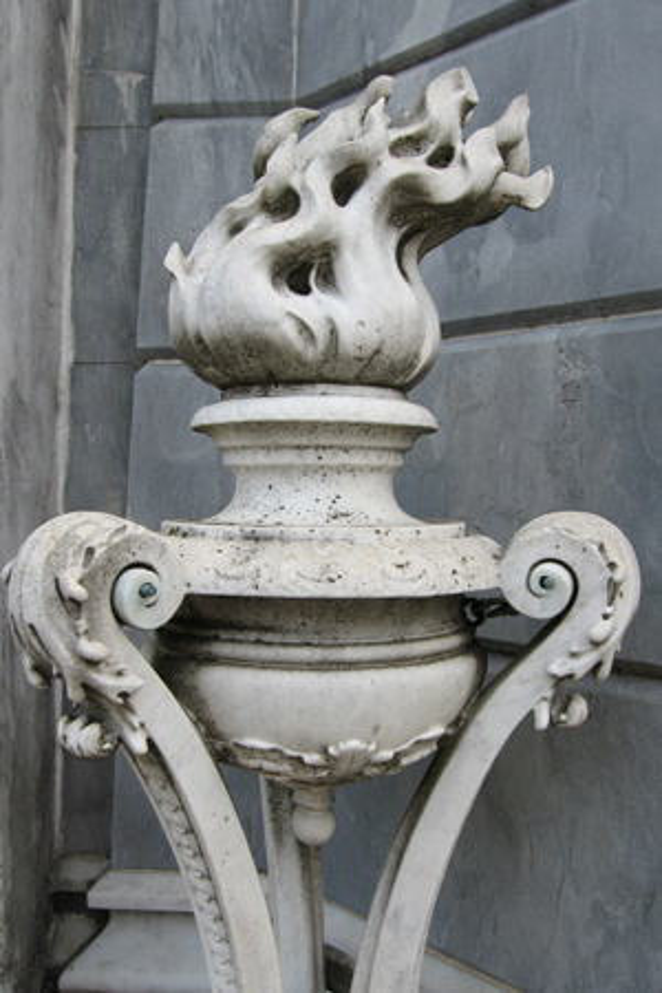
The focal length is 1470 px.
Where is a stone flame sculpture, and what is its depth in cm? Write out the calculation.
Pixel: (347, 241)
Opposite edges: (193, 369), (524, 100)
Apparent size = √((524 − 193)² + (369 − 100)²) = 427 px
Actual size ≈ 51.0 cm
Depth = focal length × actual size ÷ apparent size = 1470 × 51.0 ÷ 427 = 175.6 cm
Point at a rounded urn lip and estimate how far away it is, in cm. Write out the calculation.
Pixel: (316, 409)
Opposite edges: (201, 409), (433, 415)
Apparent size = √((433 − 201)² + (415 − 409)²) = 232 px
Actual size ≈ 27.4 cm
Depth = focal length × actual size ÷ apparent size = 1470 × 27.4 ÷ 232 = 173.6 cm
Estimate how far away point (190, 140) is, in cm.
260.2
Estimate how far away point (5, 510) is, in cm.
231.6
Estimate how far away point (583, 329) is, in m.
2.171
